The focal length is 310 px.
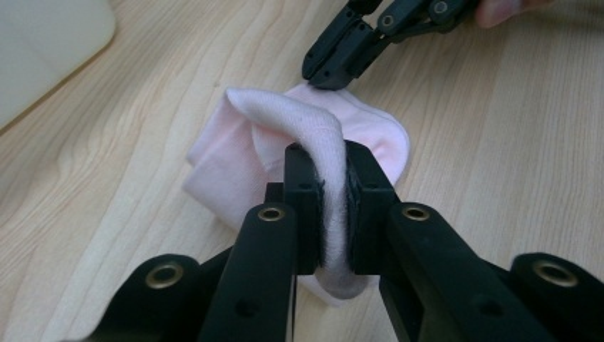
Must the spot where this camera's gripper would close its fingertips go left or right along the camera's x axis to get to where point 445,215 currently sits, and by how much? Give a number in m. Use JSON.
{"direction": "right", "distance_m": 0.061}

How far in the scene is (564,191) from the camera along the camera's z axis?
6.33 inches

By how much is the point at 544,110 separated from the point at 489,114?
3.5cm

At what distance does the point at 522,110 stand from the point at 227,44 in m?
0.185

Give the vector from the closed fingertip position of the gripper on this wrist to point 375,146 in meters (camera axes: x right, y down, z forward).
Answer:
(0.028, -0.015, 0.049)

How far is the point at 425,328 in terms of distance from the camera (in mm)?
57

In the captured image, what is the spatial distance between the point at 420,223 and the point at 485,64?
173 millimetres

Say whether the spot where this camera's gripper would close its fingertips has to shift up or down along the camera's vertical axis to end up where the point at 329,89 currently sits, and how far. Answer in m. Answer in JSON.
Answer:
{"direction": "up", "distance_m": 0.047}

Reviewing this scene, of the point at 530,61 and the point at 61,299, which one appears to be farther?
the point at 530,61

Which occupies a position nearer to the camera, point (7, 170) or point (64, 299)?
point (64, 299)

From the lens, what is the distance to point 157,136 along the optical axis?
0.169 metres

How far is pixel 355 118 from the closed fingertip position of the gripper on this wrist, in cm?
6.6

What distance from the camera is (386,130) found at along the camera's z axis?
0.164 meters

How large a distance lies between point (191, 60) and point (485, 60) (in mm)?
186

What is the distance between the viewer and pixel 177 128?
17.2 cm

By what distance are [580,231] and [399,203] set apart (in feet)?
0.451

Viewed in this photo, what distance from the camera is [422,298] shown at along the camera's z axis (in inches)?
2.26

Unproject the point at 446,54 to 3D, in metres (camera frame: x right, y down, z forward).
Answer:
(0.093, -0.075, 0.198)

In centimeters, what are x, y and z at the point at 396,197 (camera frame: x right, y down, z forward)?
(2.5, 0.7, 8.1)

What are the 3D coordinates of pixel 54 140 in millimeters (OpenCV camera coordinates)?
(-135, -17, 167)

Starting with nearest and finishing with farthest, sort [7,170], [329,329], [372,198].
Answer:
[372,198] → [329,329] → [7,170]

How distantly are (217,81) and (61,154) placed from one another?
0.301 ft

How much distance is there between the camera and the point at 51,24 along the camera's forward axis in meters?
0.158

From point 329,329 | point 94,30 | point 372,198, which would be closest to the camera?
point 372,198

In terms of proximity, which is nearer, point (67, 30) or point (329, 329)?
point (329, 329)

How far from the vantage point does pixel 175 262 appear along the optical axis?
6.2cm

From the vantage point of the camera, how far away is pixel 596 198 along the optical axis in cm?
15.9
